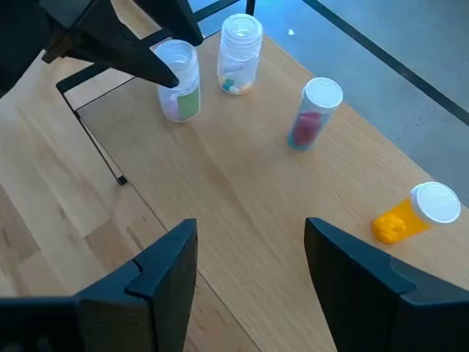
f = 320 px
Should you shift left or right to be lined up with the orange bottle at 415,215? Right
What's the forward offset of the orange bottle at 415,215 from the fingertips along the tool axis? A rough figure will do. 77 millimetres
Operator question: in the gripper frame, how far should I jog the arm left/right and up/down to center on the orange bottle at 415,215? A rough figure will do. 106 millimetres to the right and 36 millimetres down
